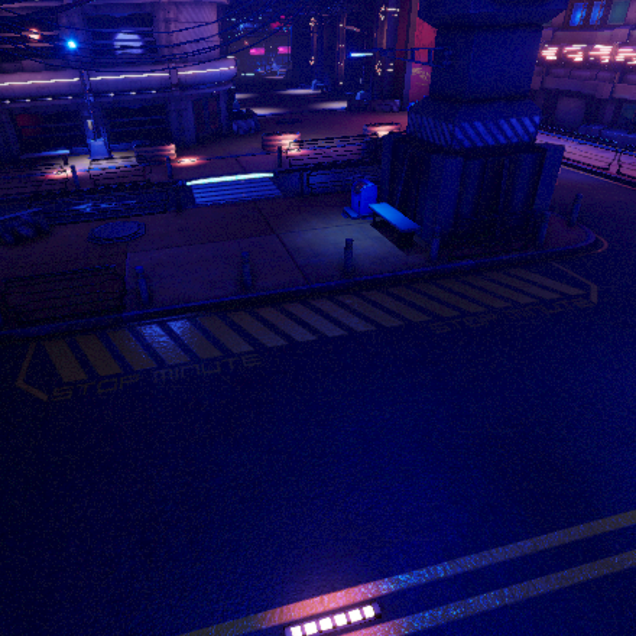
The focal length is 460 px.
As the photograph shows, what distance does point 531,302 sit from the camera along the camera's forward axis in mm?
12440

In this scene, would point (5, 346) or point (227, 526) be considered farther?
point (5, 346)

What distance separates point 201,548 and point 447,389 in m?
5.45

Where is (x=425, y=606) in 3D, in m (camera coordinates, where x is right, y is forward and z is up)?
(1.29, 6.12, -3.56)

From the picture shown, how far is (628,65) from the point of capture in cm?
2441

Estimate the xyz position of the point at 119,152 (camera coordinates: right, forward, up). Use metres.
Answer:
(-12.24, 26.73, 10.17)

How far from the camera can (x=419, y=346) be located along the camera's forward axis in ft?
35.3

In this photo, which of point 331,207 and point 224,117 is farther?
point 224,117

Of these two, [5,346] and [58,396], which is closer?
[58,396]

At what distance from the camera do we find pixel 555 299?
1258 cm

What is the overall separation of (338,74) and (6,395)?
46.9 meters

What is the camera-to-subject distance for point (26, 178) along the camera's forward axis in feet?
72.3

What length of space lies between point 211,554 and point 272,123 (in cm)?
3307

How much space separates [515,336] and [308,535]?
6.90 meters

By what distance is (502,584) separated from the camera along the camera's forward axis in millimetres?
6407

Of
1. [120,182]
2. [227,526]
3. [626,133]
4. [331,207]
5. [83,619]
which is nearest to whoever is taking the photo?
[83,619]

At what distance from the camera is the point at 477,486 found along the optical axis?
766cm

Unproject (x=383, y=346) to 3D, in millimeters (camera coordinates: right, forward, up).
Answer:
(1426, 10713, -610)

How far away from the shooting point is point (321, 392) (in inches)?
368

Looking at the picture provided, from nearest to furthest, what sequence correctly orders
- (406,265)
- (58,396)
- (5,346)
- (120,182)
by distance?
(58,396) → (5,346) → (406,265) → (120,182)

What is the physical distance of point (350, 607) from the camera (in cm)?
604

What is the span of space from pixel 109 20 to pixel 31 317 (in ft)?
68.9

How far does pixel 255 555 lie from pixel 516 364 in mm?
6663
